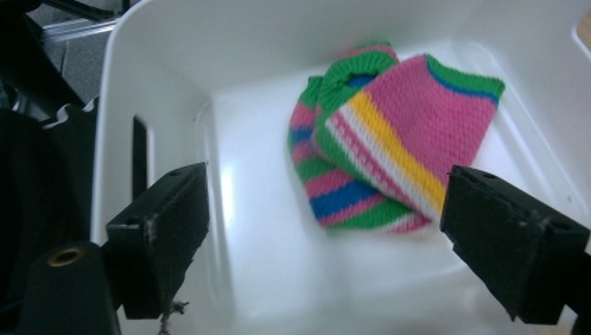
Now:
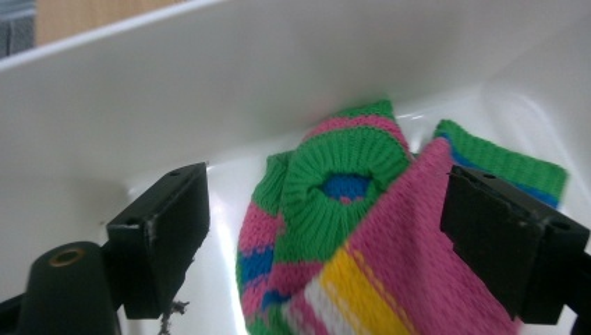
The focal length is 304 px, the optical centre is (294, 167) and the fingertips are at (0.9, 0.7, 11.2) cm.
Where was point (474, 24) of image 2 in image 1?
out of view
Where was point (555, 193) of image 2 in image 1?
[497, 93]
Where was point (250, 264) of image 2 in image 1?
[297, 134]
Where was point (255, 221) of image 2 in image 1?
[301, 112]
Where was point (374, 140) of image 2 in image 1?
[378, 55]
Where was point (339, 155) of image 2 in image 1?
[356, 65]
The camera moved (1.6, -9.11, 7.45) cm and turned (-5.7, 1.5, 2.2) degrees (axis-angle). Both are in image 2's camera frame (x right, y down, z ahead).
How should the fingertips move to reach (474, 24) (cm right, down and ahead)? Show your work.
In image 1: out of view, so can't triangulate
Depth by eye ≈ 12.7 cm
Right of the camera = (x - centre x) * depth / focal length = (474 - 294) * 12.7 / 304 = 7.5 cm
Down from the camera = (y - centre y) * depth / focal length = (24 - 167) * 12.7 / 304 = -6.0 cm
Offset = (right, down, depth) - fingertips = (7.5, -6.0, 12.7) - (0.9, 0.7, 11.2) = (6.6, -6.7, 1.5) cm
If I closed now, would that point be between the fingertips? no
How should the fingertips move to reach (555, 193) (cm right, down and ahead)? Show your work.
In image 1: (497, 93)
Lens distortion: small
With the camera's turn undone = (497, 93) rotated by (5.7, -1.5, -2.2) degrees = (488, 54)
Disparity in y = 54 - 193 = -139 px
Pixels from centre = 54 - 167 = -113 px
Depth = (focal length * move down - pixels from centre * move ahead) / disparity = (304 * (-9.11) - (-113) * 7.45) / (-139) = (-2769.44 - (-841.85)) / (-139) = -1927.59 / (-139) = 13.9 cm
Right of the camera = (x - centre x) * depth / focal length = (555 - 294) * 13.9 / 304 = 11.9 cm
Down from the camera = (y - centre y) * depth / focal length = (193 - 167) * 13.9 / 304 = 1.2 cm
Offset = (right, down, depth) - fingertips = (11.9, 1.2, 13.9) - (0.9, 0.7, 11.2) = (11.0, 0.5, 2.7) cm
If I closed now, would that point be between the fingertips? no
